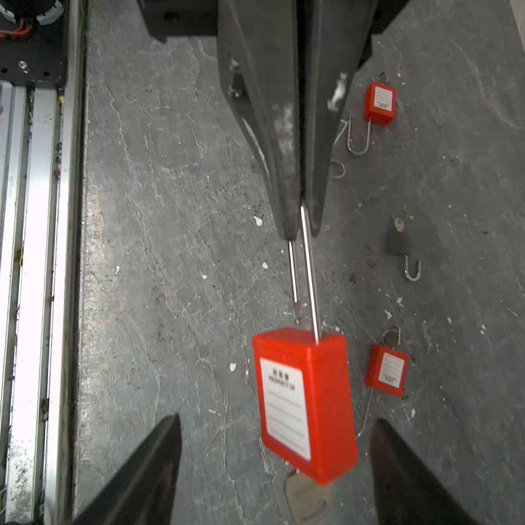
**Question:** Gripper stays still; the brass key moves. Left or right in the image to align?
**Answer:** left

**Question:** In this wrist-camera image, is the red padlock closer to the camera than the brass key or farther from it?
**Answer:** closer

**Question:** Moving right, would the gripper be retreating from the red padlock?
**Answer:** no

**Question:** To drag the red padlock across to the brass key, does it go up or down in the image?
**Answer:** down

